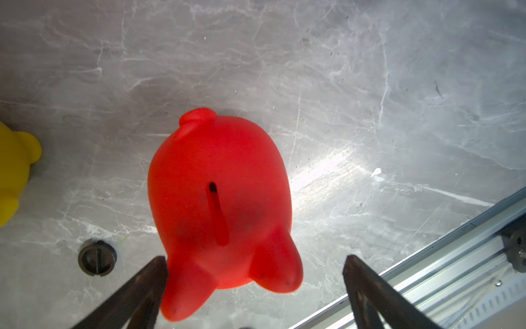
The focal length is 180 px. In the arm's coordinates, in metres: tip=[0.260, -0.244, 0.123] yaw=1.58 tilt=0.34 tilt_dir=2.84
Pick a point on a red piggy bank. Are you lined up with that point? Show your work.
Red piggy bank: pixel (222, 182)
Where the gripper would land: (256, 256)
Offset right in the picture ≈ -0.019 m
Offset up in the picture ≈ 0.038 m
Picture right, in the arm's axes = (cos(yaw), sin(yaw)) = (cos(1.58), sin(1.58)) = (-0.009, 1.000)
Picture up, in the arm's axes = (-sin(yaw), cos(yaw)) = (-1.000, -0.009)
Move = offset right * picture right + offset up * picture up = -0.019 * (-0.009, 1.000) + 0.038 * (-1.000, -0.009) = (-0.038, -0.019) m
New position = tip + move = (0.260, -0.244) + (-0.038, -0.019) = (0.222, -0.263) m
Length of the move = sqrt((-0.038)^2 + (-0.019)^2) = 0.042 m
Lined up (within 0.02 m)? 0.042 >= 0.02, so no
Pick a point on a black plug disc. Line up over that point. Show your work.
Black plug disc: pixel (97, 257)
Where the gripper would land: (256, 256)
Offset right in the picture ≈ -0.158 m
Offset up in the picture ≈ -0.057 m
Picture right, in the arm's axes = (cos(yaw), sin(yaw)) = (cos(1.58), sin(1.58)) = (-0.009, 1.000)
Picture up, in the arm's axes = (-sin(yaw), cos(yaw)) = (-1.000, -0.009)
Move = offset right * picture right + offset up * picture up = -0.158 * (-0.009, 1.000) + (-0.057) * (-1.000, -0.009) = (0.058, -0.157) m
New position = tip + move = (0.260, -0.244) + (0.058, -0.157) = (0.318, -0.401) m
Length of the move = sqrt(0.058^2 + (-0.157)^2) = 0.167 m
Lined up before the move (within 0.02 m)? 0.167 >= 0.02, so no
